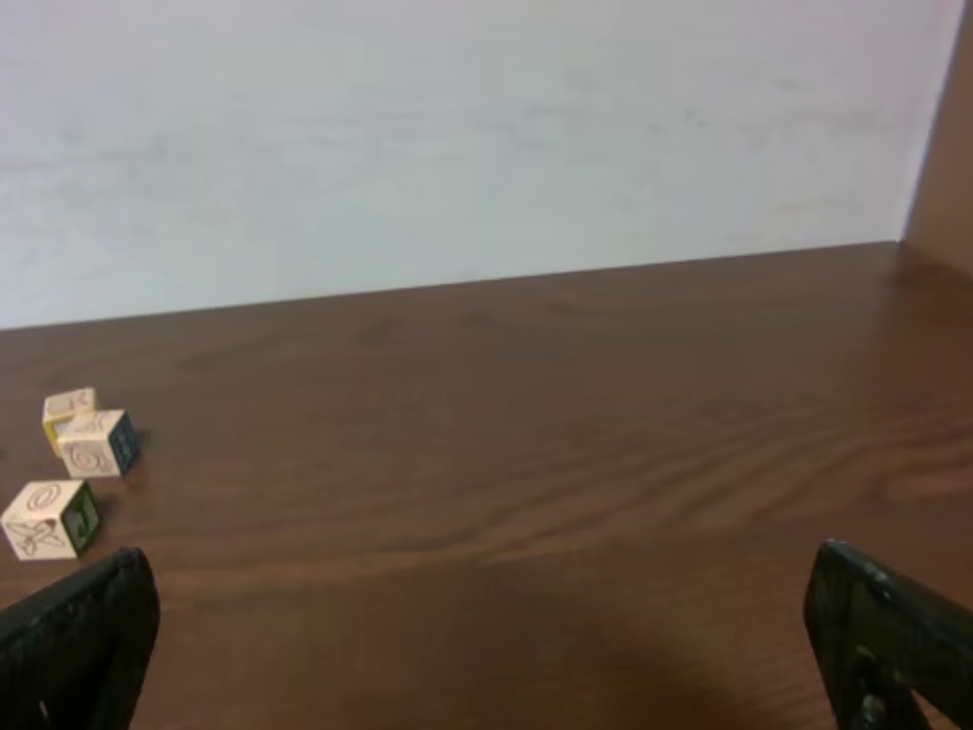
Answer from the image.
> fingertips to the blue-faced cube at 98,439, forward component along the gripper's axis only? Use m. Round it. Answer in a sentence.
The gripper's remaining advance to be level with the blue-faced cube at 98,439 is 0.26 m.
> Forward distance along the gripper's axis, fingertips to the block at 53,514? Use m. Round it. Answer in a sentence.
Projected onto the approach axis, the distance from the fingertips to the block at 53,514 comes to 0.19 m.
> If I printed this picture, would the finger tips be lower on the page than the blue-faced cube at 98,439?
Yes.
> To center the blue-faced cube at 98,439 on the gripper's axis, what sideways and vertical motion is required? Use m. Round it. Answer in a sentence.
The in-plane displacement from the gripper axis to the blue-faced cube at 98,439 amounts to 0.22 m to the left and 0.13 m down.
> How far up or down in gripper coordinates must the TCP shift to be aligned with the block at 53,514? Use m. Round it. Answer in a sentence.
The gripper's vertical error to the block at 53,514, expressed in its own frame, is 0.13 m down.
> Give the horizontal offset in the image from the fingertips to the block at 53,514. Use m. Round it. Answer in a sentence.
I need to move sideways to line up with the block at 53,514, and the move is 0.21 m to the left.
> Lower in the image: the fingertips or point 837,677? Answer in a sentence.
In the image, point 837,677 appears lower than the fingertips.
